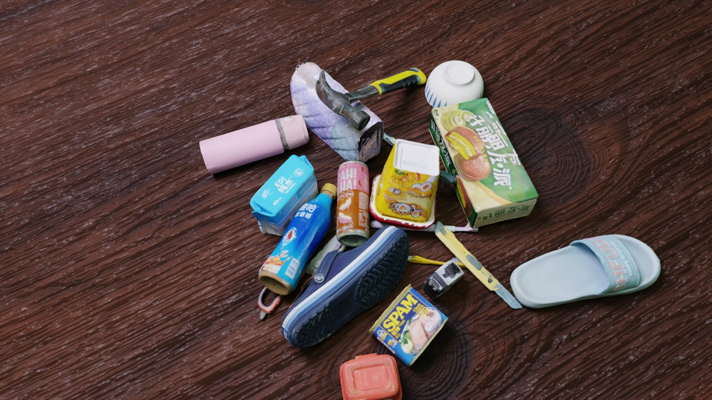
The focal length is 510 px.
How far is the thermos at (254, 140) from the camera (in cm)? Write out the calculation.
Opposite edges: (203, 159), (307, 128)
Real span across the view ≈ 20.7 cm
Span in the image = √((307 - 203)² + (159 - 128)²) = 109 px
Distance from the camera = focal length × real span / span in the image = 510 × 20.7 / 109 = 96.9 cm
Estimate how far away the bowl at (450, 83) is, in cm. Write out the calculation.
Opposite edges: (425, 85), (484, 85)
Real span across the view ≈ 11.7 cm
Span in the image = 484 - 425 = 59 px
Distance from the camera = focal length × real span / span in the image = 510 × 11.7 / 59 = 101.1 cm
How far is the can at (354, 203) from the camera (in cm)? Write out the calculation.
Opposite edges: (353, 160), (352, 247)
Real span across the view ≈ 15.2 cm
Span in the image = √((353 - 352)² + (247 - 160)²) = 87 px
Distance from the camera = focal length × real span / span in the image = 510 × 15.2 / 87 = 89.1 cm
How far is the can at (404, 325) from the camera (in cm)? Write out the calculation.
Opposite edges: (429, 301), (387, 348)
Real span across the view ≈ 10.0 cm
Span in the image = √((429 - 387)² + (348 - 301)²) = 63 px
Distance from the camera = focal length × real span / span in the image = 510 × 10.0 / 63 = 81.0 cm
